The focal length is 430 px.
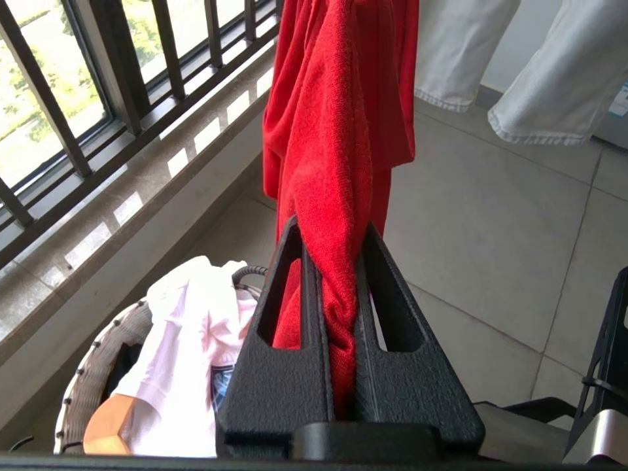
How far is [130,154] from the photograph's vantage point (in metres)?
0.797

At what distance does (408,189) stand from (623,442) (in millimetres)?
885

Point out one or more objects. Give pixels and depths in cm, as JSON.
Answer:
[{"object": "laundry basket", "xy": [93, 373], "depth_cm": 58.4}]

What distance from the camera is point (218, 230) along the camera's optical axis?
106.2cm

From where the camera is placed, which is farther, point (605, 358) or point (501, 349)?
point (501, 349)

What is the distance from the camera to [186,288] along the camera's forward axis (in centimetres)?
62.2

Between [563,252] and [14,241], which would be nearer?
[14,241]

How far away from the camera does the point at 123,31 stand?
71.0 centimetres

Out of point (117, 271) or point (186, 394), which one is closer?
point (186, 394)

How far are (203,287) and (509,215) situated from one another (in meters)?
0.955

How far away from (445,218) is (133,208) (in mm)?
820

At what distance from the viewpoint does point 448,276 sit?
1106 mm

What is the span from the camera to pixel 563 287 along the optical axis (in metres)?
1.118

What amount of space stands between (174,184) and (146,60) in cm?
24.8

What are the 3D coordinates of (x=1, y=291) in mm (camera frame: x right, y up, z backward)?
(-520, -93, -675)

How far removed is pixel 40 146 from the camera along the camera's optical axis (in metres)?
0.701

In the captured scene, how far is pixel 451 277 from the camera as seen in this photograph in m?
1.104

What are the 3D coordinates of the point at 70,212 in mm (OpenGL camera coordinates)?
(-457, 44, -772)
